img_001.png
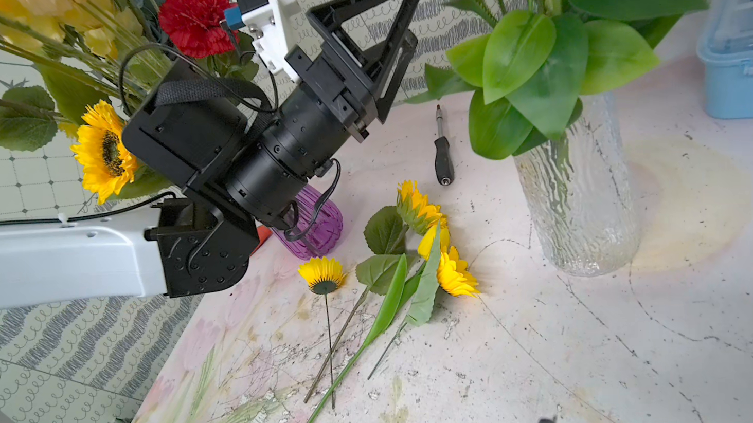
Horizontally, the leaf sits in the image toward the right.
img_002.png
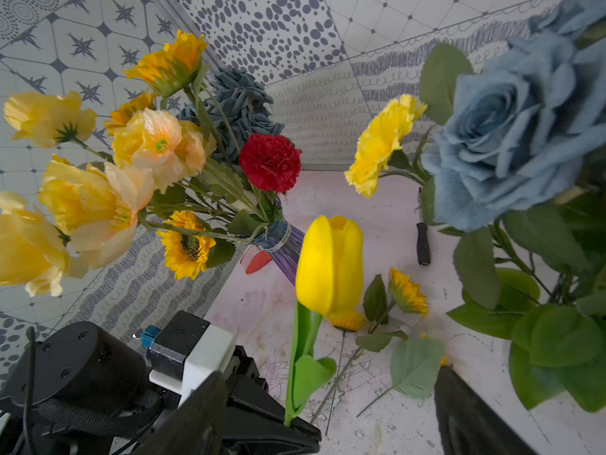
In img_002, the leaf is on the right.
